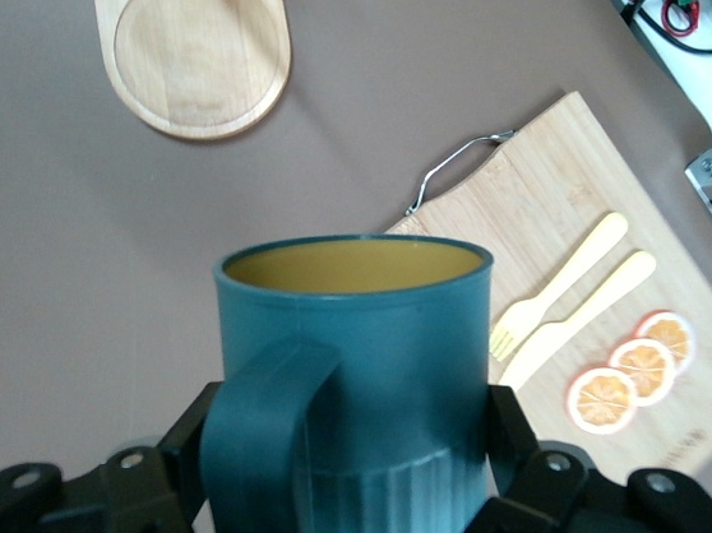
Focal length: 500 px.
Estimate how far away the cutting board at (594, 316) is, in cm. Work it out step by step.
Real size ~ 32.8 cm
Opposite edges: (485, 163), (701, 465)
Size in pixels = sqrt((701 - 485)**2 + (465 - 163)**2) = 371 px
Distance from the camera = focal length * real size / size in pixels = 500 * 32.8 / 371 = 44.2 cm
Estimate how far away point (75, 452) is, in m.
0.369
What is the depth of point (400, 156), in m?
0.407
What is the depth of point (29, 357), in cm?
36.4
